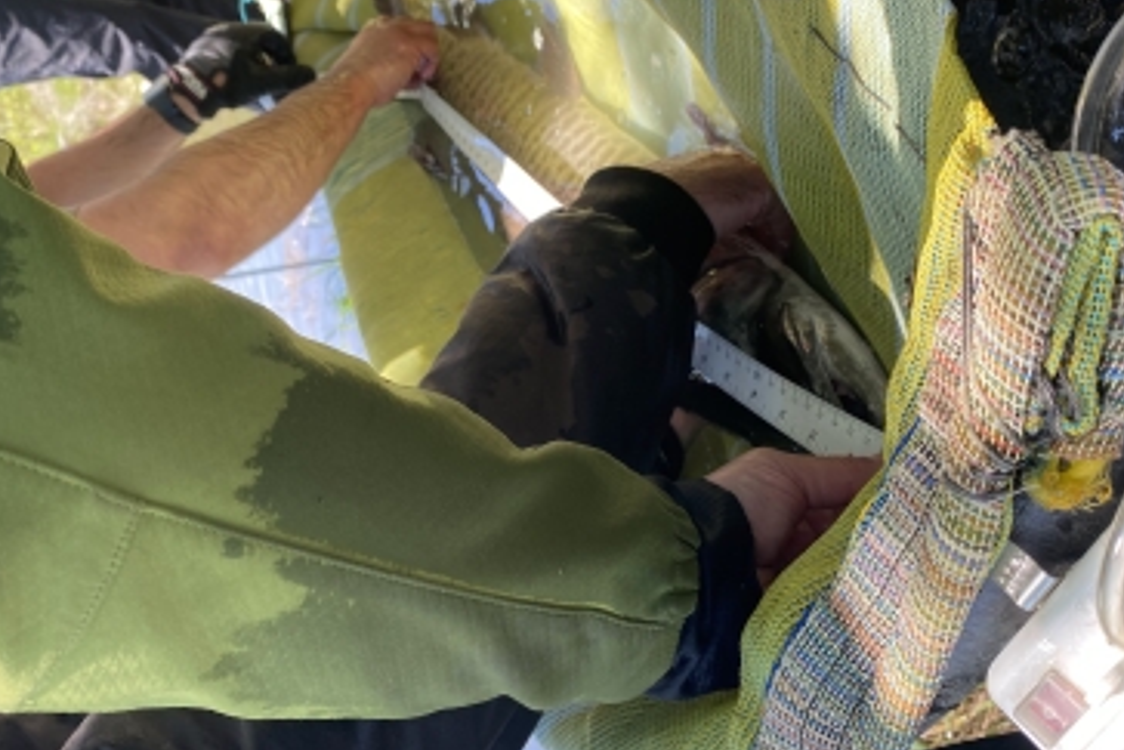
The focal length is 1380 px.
Prompt: Range to the black rubber glove, in cm? Digits only.
Response: 168.9

Prompt: Range to the measuring tape, in cm? Digits only.
Response: 124.4

Prompt: Range to pixel (566,260), in cm? Digits only.
Response: 112.5

Prompt: Range to pixel (115,631), in cm? Digits only.
Response: 77.2

Prompt: Range to pixel (291,387), in cm? Digits only.
Response: 80.0

Prompt: Range to pixel (84,594), in cm? Digits only.
Response: 75.7

Prompt: In three-dimensional space, how far apart are the measuring tape located at (711,347) and pixel (84,594), in cm? Digits only.
Response: 64.3

Prompt: Measure how far pixel (291,387) and the black rubber glove located at (226,72) are from each other. In cm, please. Digits only.
Response: 100.7

